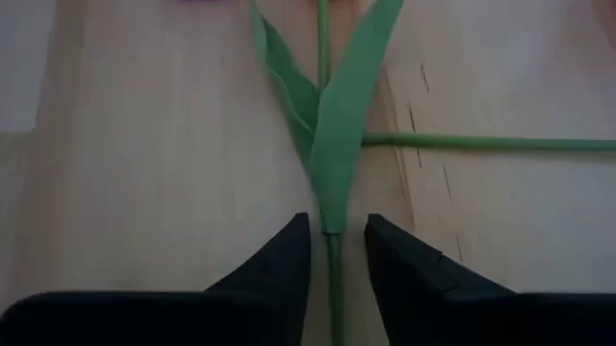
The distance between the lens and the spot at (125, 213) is 10.9 centimetres.
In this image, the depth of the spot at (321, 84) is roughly 12.7 centimetres.
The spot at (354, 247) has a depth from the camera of 10.8 centimetres.
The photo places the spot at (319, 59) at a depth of 13.1 centimetres.
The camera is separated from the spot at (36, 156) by 11.5 centimetres.
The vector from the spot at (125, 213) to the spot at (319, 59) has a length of 9.6 centimetres.
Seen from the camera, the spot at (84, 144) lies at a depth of 11.7 centimetres.
